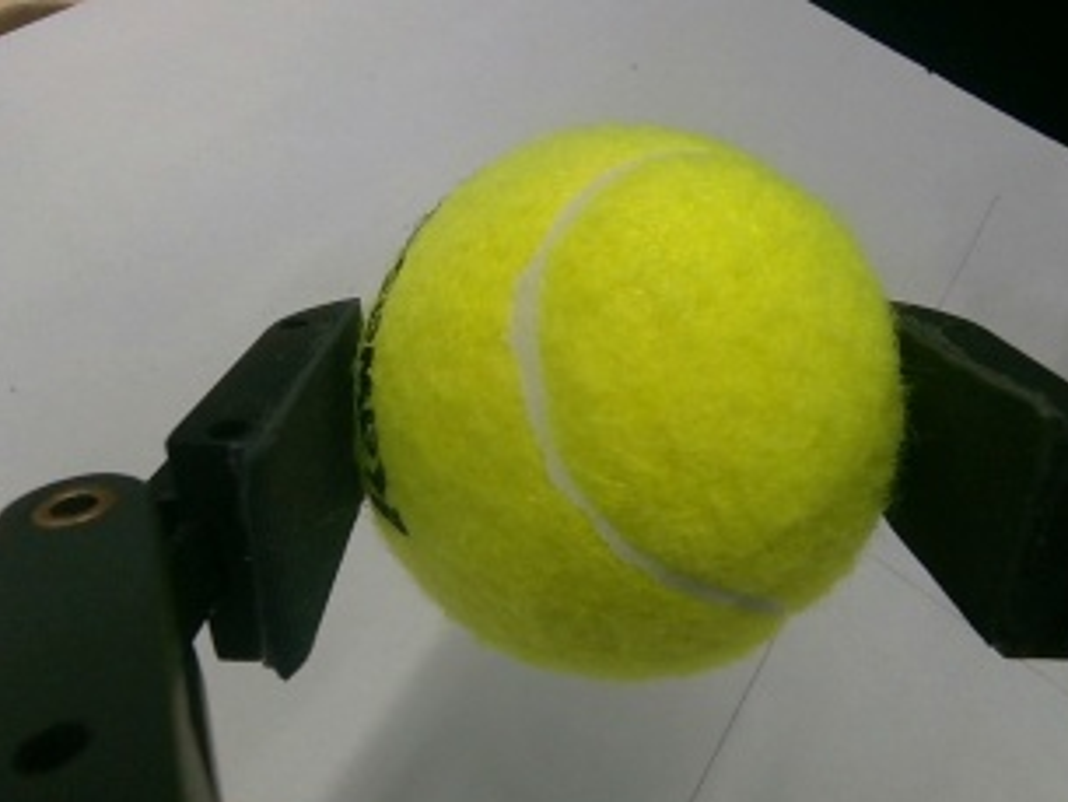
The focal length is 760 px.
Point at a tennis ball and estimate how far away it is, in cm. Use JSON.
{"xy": [632, 390], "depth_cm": 7.9}
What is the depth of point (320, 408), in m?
0.09
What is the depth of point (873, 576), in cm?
21.2
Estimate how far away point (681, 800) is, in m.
0.17
